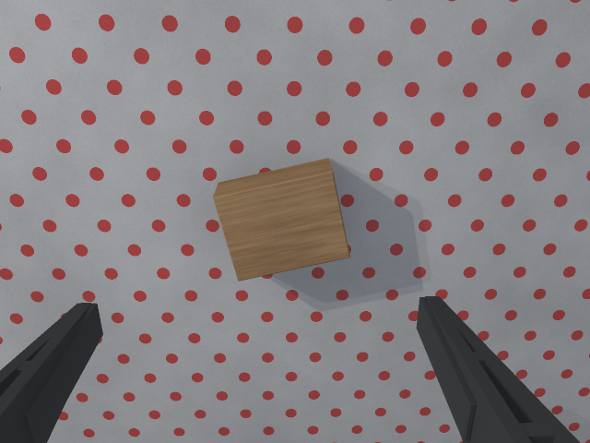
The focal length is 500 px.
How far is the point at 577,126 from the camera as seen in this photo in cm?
20.1

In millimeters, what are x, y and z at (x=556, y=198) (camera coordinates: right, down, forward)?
(112, -10, 213)

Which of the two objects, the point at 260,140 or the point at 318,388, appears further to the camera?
the point at 318,388

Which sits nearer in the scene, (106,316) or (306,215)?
(306,215)

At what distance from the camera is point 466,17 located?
0.184 m

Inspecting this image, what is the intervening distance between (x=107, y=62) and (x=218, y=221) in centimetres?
7.5

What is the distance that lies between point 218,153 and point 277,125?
0.026m

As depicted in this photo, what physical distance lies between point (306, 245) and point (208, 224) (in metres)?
0.045

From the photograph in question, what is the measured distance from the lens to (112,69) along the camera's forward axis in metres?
0.187

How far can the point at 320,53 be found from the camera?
18.7cm

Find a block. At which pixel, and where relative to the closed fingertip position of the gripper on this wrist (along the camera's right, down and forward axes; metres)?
(282, 220), offset (0.005, -0.026, 0.057)

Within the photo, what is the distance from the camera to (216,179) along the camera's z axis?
0.205 meters

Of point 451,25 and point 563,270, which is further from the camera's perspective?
point 563,270

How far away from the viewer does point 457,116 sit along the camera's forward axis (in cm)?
19.8

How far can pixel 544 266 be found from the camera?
0.737ft

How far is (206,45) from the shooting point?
185 mm

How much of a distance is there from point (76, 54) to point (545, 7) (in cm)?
17.5

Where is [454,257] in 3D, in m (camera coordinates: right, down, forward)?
(0.071, 0.016, 0.222)
